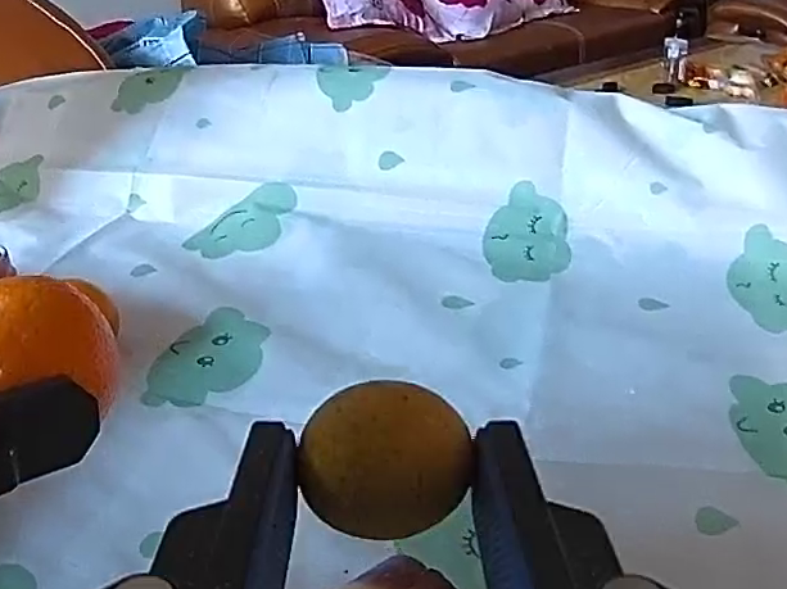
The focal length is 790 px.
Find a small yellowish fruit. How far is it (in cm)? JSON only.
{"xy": [385, 457], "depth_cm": 11.2}
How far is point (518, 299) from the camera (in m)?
0.34
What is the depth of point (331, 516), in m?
0.11
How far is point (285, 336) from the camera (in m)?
0.32
